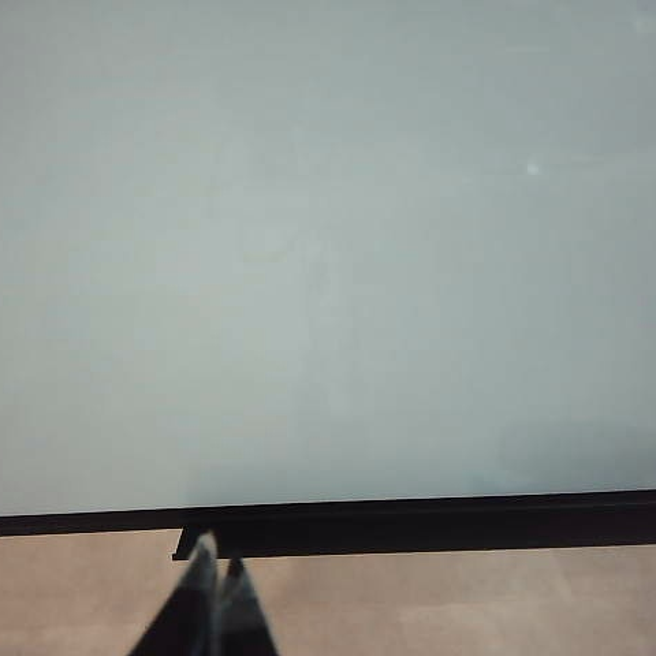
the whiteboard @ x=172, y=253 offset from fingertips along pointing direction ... 326 millimetres
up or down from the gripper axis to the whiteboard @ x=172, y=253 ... down
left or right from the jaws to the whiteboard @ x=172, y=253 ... left
